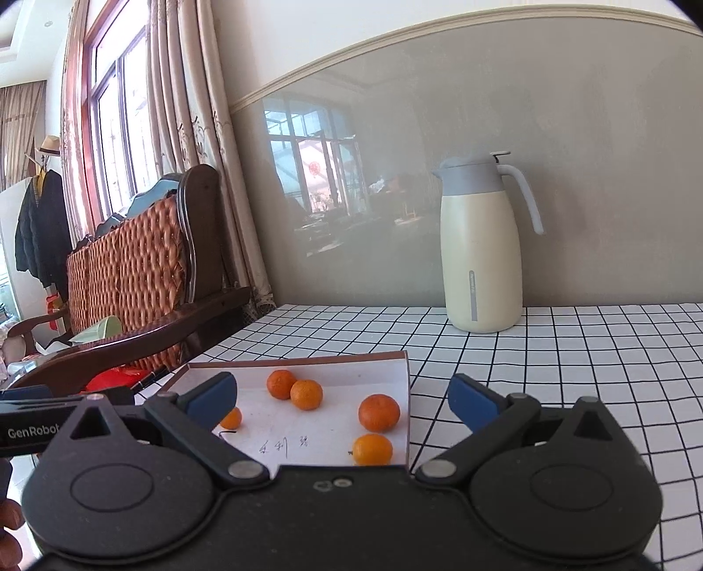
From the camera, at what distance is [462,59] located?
456 millimetres

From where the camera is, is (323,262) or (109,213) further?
(109,213)

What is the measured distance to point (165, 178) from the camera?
0.81 meters

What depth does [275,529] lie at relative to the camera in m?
0.04

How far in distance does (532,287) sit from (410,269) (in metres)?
0.25

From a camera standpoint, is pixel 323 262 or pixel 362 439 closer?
pixel 362 439

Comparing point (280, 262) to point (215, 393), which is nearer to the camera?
point (215, 393)

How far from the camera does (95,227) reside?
1560 mm

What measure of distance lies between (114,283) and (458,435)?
3.985 ft

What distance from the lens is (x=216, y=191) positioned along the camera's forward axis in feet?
2.52

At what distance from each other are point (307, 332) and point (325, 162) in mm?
367

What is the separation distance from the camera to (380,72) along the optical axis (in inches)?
21.30

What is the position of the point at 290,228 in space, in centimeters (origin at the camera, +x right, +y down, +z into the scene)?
(-13.0, -17.0, 78.3)

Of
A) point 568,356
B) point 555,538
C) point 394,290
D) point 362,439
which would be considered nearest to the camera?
point 555,538

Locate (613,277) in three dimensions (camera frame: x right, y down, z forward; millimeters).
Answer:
(490, -38, 447)

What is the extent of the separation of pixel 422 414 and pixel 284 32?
34.25 inches

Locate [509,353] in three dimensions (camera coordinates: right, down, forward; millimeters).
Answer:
(230, 77, 412)

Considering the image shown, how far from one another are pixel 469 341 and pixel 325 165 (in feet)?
1.55

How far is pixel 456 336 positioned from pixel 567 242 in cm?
27.3

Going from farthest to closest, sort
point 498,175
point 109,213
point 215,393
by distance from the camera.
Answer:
point 109,213 → point 498,175 → point 215,393

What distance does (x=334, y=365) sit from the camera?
16.40 inches

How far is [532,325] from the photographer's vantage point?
0.46 meters

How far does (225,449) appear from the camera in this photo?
0.06m
